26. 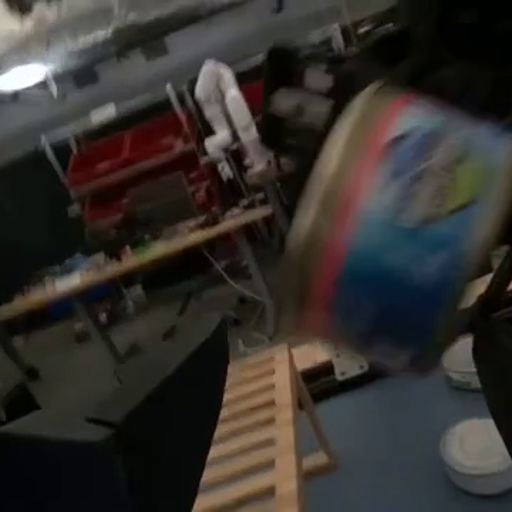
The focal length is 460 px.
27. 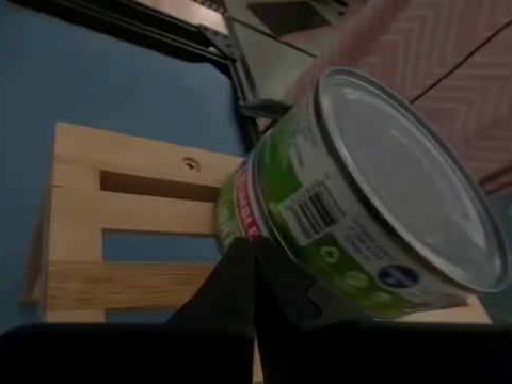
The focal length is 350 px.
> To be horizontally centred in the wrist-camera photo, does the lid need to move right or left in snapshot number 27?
Left.
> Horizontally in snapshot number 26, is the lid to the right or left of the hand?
Right.
